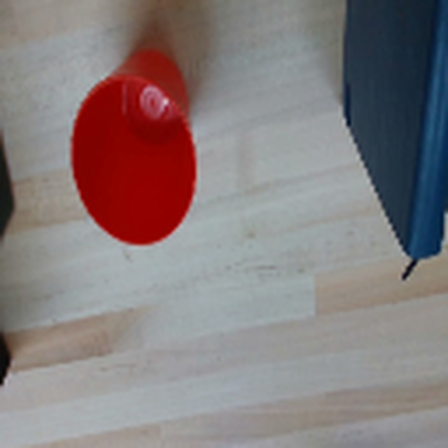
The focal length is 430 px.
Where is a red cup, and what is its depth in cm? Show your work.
Position in the image: (134, 159)
Endpoints: (75, 147), (194, 147)
Apparent span = 194 - 75 = 119 px
Physical span ≈ 8.1 cm
Depth = focal length × physical span / apparent span = 430 × 8.1 / 119 = 29.3 cm
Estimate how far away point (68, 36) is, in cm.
31.6
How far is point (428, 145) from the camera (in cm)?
19.3
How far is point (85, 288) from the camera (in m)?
0.394
